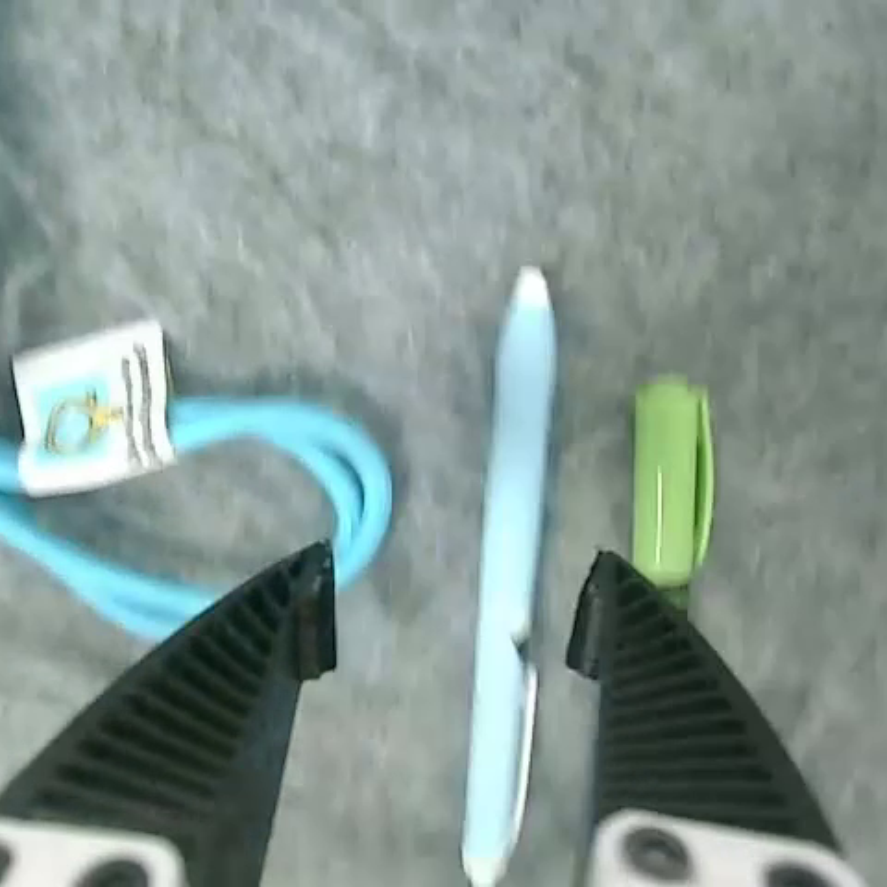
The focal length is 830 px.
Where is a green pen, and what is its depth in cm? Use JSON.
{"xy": [669, 479], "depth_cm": 16.5}
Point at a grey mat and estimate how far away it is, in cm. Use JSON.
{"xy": [355, 150], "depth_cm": 15.9}
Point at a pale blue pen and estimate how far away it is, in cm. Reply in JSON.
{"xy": [510, 516], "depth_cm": 17.5}
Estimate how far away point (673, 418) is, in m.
0.165
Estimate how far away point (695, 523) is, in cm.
17.1
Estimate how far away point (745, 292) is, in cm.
16.8
